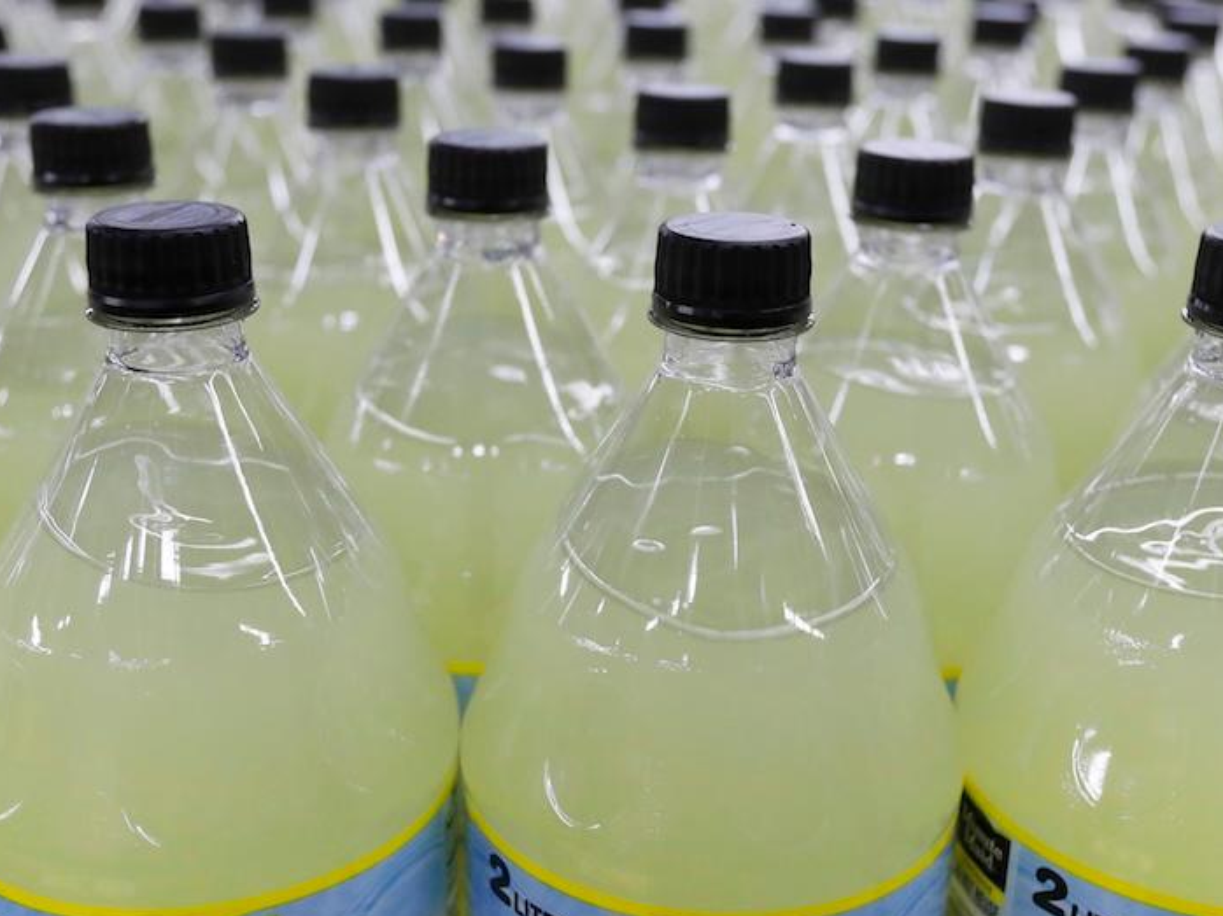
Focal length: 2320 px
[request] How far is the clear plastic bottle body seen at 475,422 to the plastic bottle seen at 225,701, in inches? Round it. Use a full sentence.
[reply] The plastic bottle seen at 225,701 lies at a distance from the clear plastic bottle body seen at 475,422 of about 5in.
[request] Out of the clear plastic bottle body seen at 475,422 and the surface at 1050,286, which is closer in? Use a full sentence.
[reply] In the depth comparison of the clear plastic bottle body seen at 475,422 and the surface at 1050,286, the closer one is the clear plastic bottle body seen at 475,422.
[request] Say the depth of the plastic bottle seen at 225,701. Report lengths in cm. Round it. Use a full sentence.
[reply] Looking through the camera, the plastic bottle seen at 225,701 is about 46cm away.
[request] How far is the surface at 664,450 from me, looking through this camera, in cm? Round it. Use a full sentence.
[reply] The surface at 664,450 lies at roughly 47cm from the camera.
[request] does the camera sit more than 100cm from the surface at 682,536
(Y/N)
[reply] N
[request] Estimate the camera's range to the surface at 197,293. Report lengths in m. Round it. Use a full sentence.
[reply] The distance from the camera to the surface at 197,293 is 0.43m.
